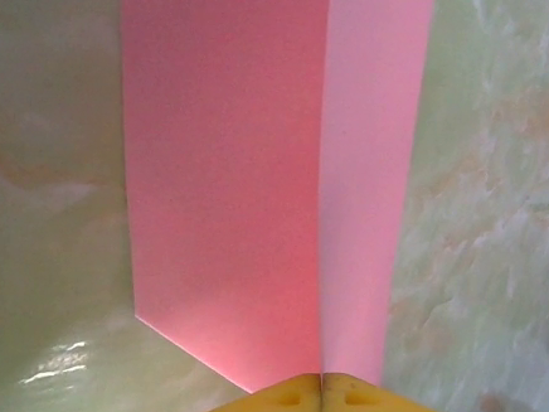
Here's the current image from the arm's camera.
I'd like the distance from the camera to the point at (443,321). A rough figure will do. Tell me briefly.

Roughly 23 cm.

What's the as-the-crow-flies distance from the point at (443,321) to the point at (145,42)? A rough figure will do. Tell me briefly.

Close to 19 cm.

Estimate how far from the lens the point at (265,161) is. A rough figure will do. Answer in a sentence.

It's roughly 9 cm from the lens.

